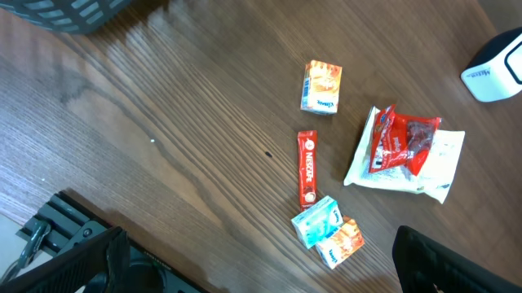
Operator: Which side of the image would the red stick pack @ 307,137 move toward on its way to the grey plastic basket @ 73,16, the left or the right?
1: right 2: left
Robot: 2
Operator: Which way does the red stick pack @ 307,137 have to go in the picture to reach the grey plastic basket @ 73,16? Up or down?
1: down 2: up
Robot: 2
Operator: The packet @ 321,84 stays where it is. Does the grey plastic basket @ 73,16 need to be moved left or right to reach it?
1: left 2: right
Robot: 2
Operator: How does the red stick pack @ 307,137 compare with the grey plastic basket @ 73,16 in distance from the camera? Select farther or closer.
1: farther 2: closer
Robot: 1
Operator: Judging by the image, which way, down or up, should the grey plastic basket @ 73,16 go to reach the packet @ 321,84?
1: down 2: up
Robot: 1
